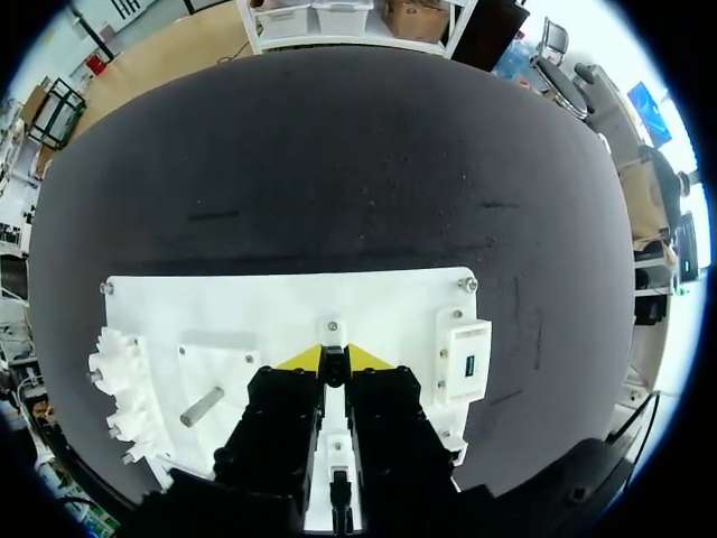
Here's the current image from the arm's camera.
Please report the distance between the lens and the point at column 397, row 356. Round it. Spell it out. Thirteen centimetres.
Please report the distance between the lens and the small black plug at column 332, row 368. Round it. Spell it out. Ten centimetres.
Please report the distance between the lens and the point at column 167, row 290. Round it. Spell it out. Thirteen centimetres.
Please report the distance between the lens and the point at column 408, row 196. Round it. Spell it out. Fifteen centimetres.
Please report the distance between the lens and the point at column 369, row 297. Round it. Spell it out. Thirteen centimetres.
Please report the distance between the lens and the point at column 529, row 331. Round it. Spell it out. Fourteen centimetres.
